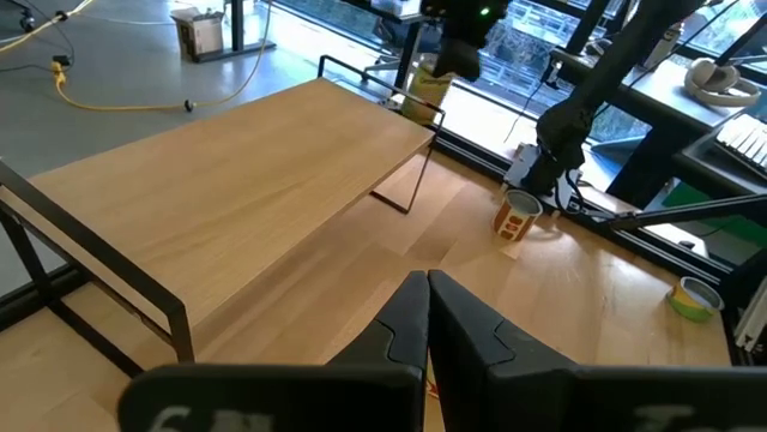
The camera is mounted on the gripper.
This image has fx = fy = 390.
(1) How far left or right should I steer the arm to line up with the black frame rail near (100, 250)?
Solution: left by 18.4 centimetres
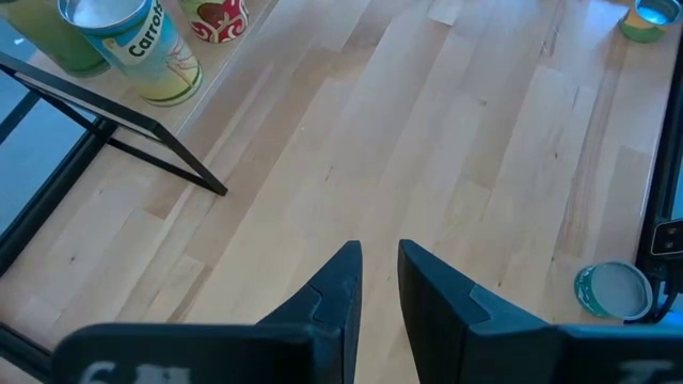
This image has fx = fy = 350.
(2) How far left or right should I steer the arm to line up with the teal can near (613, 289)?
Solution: right by 29.3 centimetres
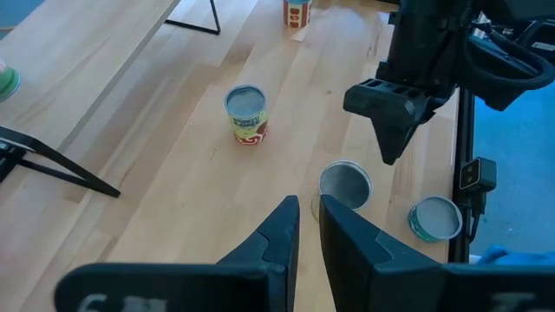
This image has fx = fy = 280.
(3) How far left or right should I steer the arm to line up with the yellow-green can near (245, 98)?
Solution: left by 6.5 centimetres
